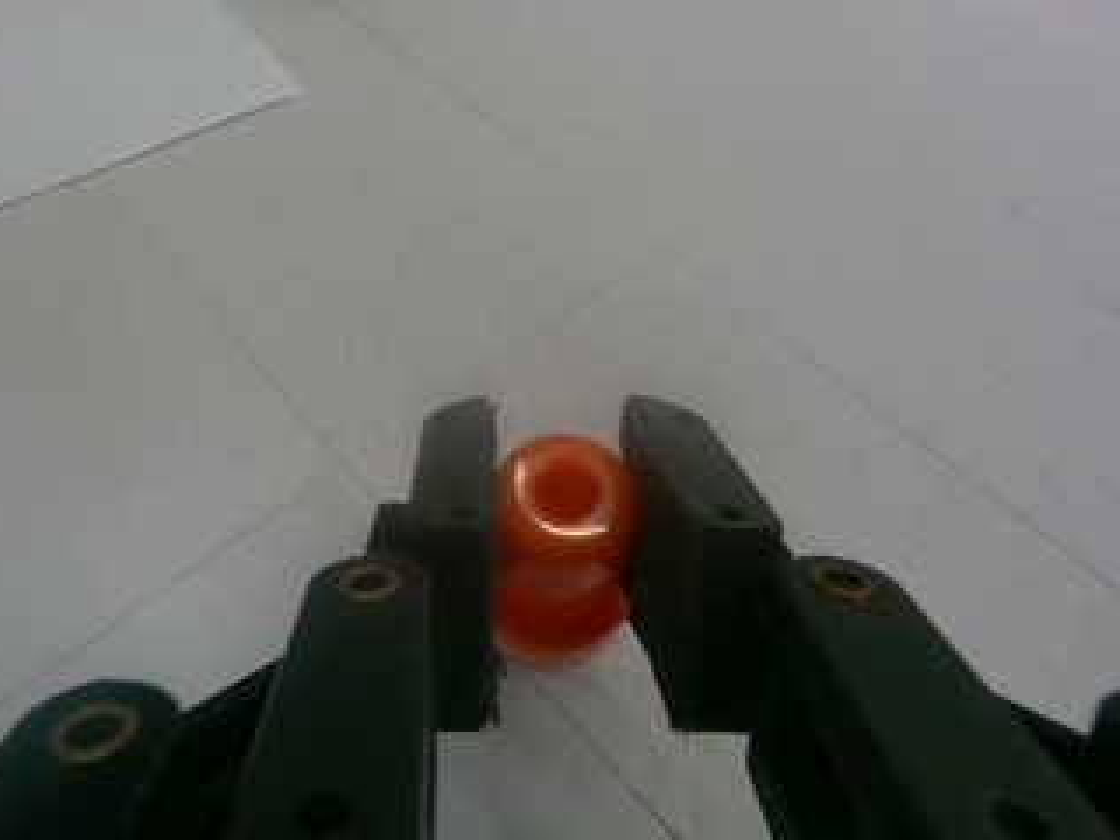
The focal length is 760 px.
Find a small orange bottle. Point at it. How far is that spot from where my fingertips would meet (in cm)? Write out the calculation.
Where the fingertips would meet: pixel (551, 477), depth ~ 11.2 cm
Small orange bottle: pixel (568, 491), depth ~ 9.7 cm
Forward = object depth - fingertip depth = 9.7 - 11.2 = -1.5 cm
Right of the fingertips ~ 0.1 cm
Down from the fingertips ~ 0.1 cm
Total distance = sqrt(forward**2 + right**2 + down**2) = sqrt((-1.5)**2 + 0.1**2 + 0.1**2) = 1.5 cm
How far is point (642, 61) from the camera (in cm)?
22.1
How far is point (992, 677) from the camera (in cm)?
12.9
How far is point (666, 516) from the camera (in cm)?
8.3
